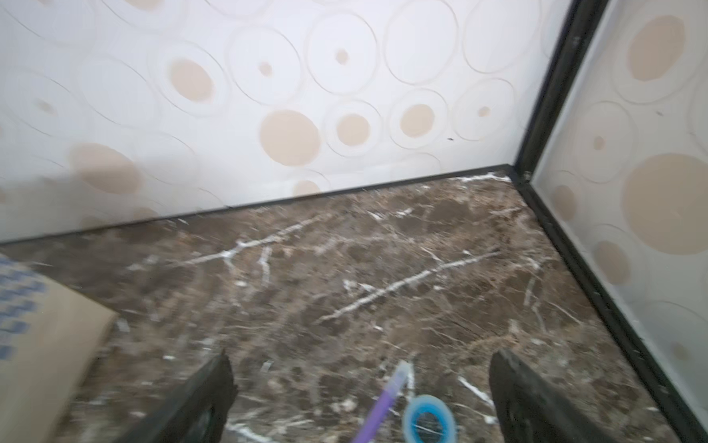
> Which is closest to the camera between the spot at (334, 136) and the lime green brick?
No lime green brick visible.
> What is the distance between the camera and the spot at (425, 408)?
0.274 m.
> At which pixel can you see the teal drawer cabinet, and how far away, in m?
No teal drawer cabinet in view.
> The spot at (223, 255) is less than 0.3 m from camera, true?
No.
> Give a pixel on a purple pen, and its distance along the optical axis in m.
(378, 408), 0.282 m
> Give a pixel on a blue tape roll, and its distance along the optical axis in m.
(430, 422), 0.269 m
